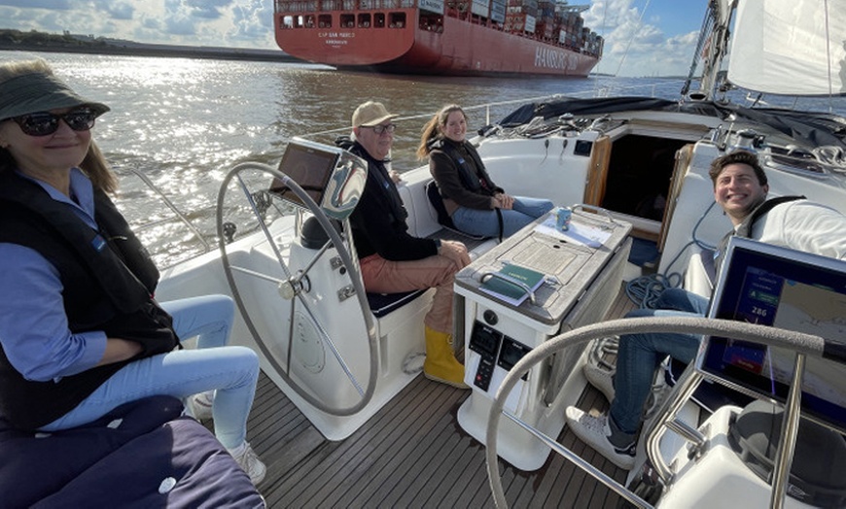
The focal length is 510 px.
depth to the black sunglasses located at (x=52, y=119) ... 3.6 ft
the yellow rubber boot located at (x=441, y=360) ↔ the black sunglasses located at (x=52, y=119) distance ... 4.4 ft
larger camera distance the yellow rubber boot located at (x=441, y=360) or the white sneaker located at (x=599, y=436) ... the yellow rubber boot
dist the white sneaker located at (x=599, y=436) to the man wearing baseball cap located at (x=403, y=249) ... 2.9 ft
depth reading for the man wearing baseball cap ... 5.8 ft
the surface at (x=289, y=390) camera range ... 6.1 ft
